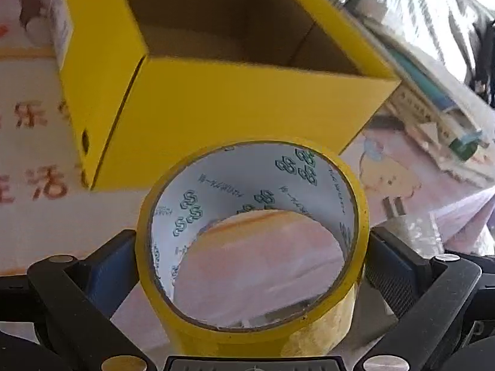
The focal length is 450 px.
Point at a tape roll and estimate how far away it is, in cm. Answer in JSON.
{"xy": [306, 181], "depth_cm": 16.2}
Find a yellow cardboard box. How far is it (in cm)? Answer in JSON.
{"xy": [190, 43], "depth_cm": 49.4}
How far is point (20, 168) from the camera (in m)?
0.274
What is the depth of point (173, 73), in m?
0.243
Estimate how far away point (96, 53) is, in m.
0.278
